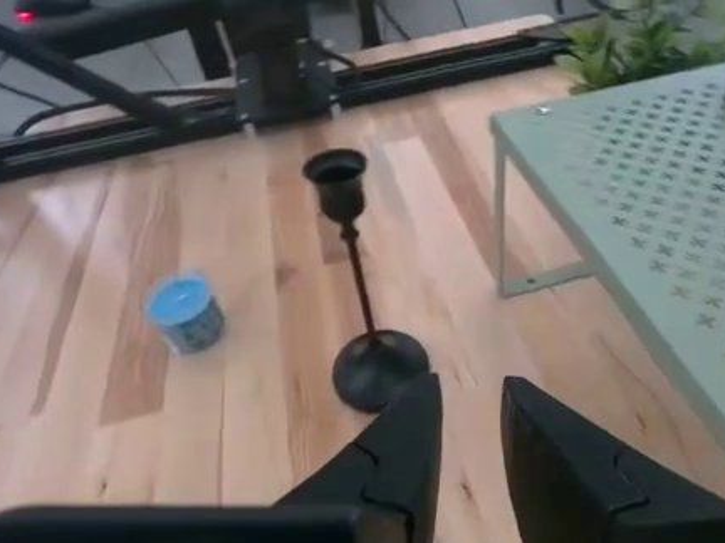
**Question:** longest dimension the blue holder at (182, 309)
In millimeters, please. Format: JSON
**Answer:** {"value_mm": 61}

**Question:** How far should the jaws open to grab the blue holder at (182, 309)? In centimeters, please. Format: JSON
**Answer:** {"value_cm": 4.3}

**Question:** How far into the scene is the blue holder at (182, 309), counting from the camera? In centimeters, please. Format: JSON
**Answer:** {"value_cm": 40.3}

